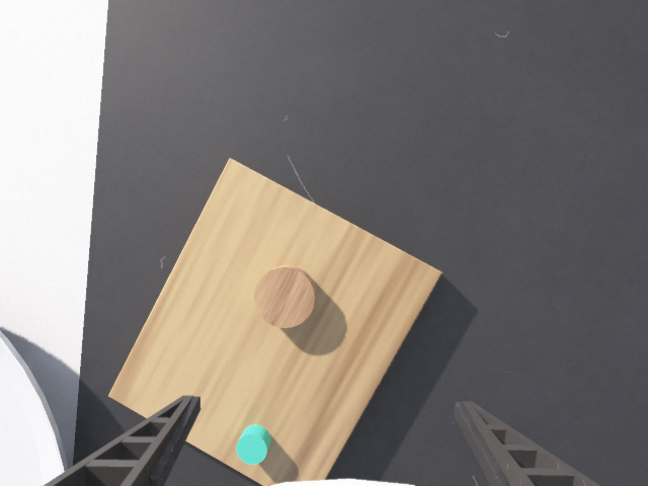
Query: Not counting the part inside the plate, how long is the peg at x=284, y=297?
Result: 0.7 cm
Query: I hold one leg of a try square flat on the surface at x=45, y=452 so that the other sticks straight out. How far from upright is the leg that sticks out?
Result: 22 degrees
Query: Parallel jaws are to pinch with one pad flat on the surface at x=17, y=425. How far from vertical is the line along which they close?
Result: 0 degrees
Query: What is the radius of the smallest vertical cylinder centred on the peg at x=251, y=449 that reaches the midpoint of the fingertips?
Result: 4.0 cm
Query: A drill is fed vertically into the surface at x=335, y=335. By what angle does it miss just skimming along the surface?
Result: 90 degrees
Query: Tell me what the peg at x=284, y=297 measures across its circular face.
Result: 2.1 cm
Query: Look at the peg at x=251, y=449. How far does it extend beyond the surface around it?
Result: 0.7 cm
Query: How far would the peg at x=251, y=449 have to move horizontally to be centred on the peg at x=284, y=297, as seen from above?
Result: 5.4 cm
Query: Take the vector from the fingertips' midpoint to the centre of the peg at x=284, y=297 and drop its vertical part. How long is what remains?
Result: 2.9 cm
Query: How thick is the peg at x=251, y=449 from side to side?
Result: 1.1 cm
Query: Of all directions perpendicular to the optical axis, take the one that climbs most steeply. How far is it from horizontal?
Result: 5 degrees
